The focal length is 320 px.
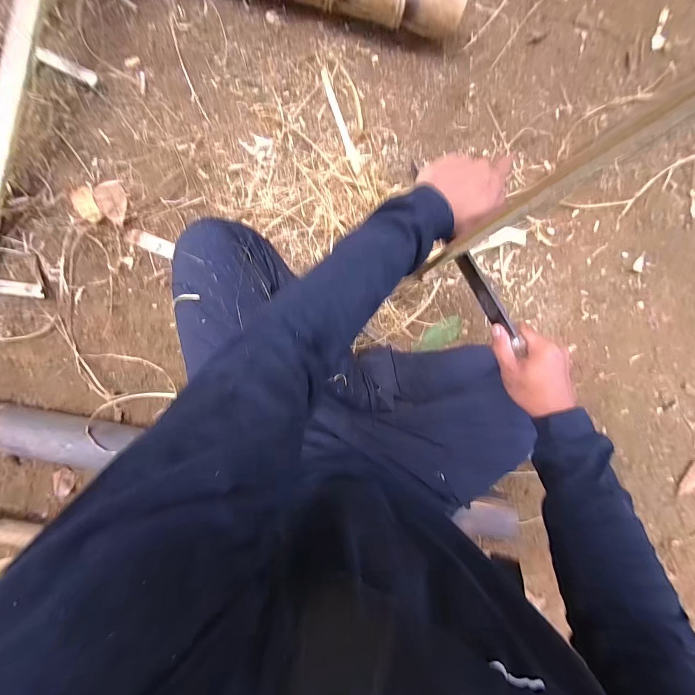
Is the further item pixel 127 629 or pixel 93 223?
pixel 93 223

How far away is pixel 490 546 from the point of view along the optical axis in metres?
0.70

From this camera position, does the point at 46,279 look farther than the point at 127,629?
Yes

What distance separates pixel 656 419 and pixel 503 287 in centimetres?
45.8

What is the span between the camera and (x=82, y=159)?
622 millimetres

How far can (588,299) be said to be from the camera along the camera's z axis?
0.69 meters

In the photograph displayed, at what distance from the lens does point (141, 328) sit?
25.29 inches

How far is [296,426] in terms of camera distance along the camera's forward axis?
0.22 metres

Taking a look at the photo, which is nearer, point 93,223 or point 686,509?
point 93,223

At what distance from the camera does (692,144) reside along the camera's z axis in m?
0.69

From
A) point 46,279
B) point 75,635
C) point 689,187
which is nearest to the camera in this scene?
point 75,635

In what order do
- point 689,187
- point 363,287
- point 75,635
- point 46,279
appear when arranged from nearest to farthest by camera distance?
1. point 75,635
2. point 363,287
3. point 46,279
4. point 689,187

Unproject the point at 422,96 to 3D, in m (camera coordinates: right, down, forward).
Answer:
(0.154, -0.512, 0.649)

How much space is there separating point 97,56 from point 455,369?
896 mm

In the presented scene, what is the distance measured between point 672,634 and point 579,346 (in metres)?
0.54

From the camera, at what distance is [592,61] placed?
0.65 m

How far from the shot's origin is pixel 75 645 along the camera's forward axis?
3.32 inches

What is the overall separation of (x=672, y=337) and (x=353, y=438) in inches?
30.32

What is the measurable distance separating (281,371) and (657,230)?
887 mm

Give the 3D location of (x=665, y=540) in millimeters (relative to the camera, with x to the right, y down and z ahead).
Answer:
(727, 441, 729)

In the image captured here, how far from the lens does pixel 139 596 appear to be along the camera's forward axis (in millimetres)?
99

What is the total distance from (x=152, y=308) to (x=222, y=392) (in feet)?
1.84

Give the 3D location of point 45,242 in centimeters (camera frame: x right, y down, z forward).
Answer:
(-58.5, -20.4, 61.6)
